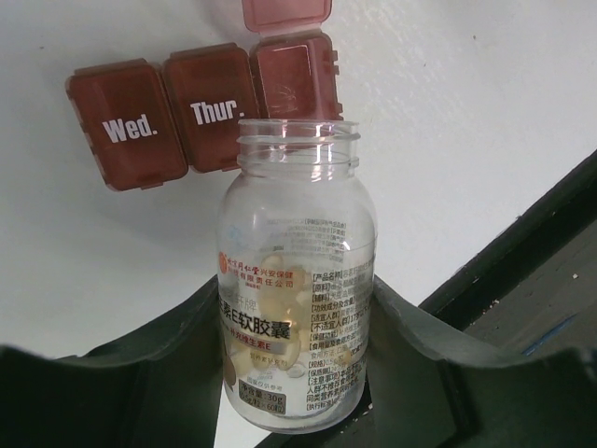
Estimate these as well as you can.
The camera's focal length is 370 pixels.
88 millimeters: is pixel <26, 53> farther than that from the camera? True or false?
true
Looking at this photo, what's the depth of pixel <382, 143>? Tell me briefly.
Roughly 165 millimeters.
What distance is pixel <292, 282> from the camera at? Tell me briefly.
Close to 97 millimeters.
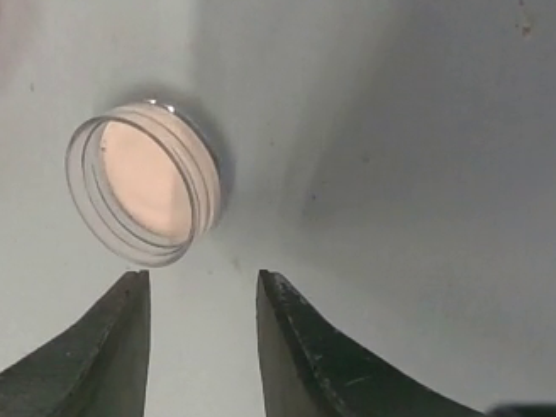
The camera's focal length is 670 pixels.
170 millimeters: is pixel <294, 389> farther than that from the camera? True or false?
false
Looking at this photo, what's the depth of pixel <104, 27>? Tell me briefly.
Roughly 161 millimeters.
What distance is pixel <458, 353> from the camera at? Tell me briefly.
Close to 153 millimeters.
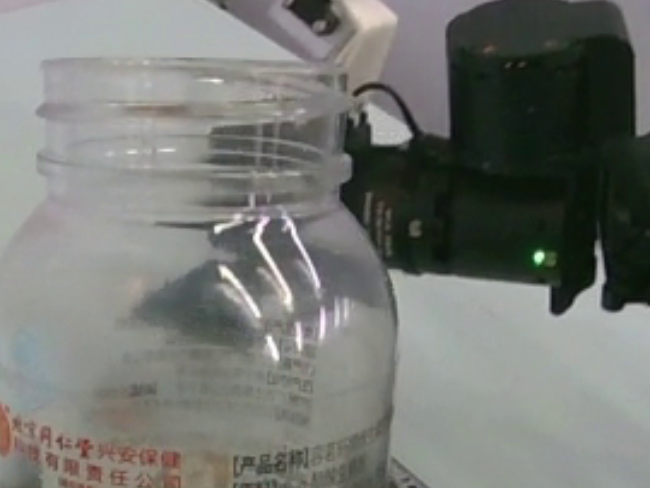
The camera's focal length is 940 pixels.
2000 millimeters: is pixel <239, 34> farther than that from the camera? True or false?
false
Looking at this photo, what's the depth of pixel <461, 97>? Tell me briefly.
Roughly 392 millimeters.
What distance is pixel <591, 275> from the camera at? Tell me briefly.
Close to 425 millimeters.
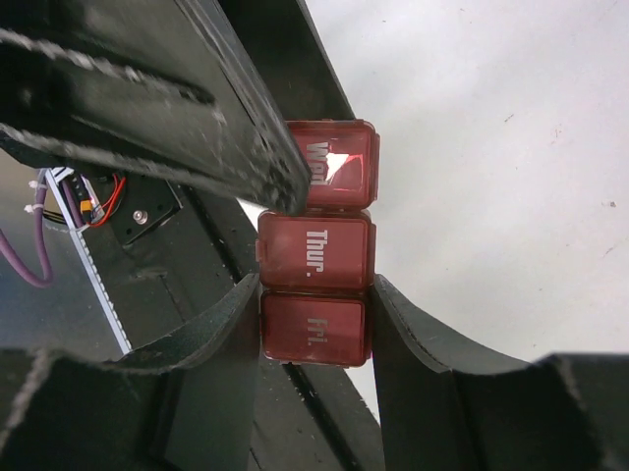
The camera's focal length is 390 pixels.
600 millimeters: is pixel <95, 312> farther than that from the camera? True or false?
false
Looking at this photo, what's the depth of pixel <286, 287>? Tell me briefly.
Roughly 136 millimeters.
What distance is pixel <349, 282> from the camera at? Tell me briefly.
Close to 132 millimeters.
